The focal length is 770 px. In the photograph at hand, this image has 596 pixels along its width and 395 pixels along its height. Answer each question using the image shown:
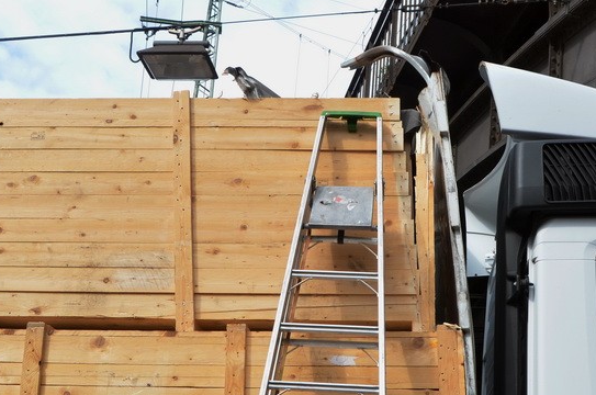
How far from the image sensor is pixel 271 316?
154 inches

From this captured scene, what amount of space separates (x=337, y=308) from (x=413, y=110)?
1527 millimetres

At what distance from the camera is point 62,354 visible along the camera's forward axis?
3729 millimetres

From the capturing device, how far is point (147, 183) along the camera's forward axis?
416 centimetres

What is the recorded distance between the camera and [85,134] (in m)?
4.30

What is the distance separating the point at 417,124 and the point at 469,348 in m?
1.77

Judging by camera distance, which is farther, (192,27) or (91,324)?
(192,27)

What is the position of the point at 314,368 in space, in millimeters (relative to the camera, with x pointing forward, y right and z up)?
(3626, 80, -810)

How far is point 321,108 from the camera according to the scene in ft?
13.9

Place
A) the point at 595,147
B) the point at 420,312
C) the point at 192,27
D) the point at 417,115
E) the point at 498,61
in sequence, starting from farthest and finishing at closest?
1. the point at 498,61
2. the point at 192,27
3. the point at 417,115
4. the point at 420,312
5. the point at 595,147

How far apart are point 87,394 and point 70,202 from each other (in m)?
1.06

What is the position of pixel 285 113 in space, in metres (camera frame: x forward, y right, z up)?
(4.26, -0.06, 0.46)

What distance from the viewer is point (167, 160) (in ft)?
13.8

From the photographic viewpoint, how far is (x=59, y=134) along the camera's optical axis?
14.2ft

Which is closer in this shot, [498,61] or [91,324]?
[91,324]

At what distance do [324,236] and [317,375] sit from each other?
0.73 metres

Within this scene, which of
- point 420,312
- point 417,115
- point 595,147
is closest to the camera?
point 595,147

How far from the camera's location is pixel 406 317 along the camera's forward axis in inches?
150

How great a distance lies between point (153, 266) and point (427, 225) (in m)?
1.43

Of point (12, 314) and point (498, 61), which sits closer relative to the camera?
point (12, 314)

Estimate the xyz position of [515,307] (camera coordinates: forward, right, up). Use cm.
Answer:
(309, 89, -45)

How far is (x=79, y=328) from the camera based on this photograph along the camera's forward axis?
13.3ft

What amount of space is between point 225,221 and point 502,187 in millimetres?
1498
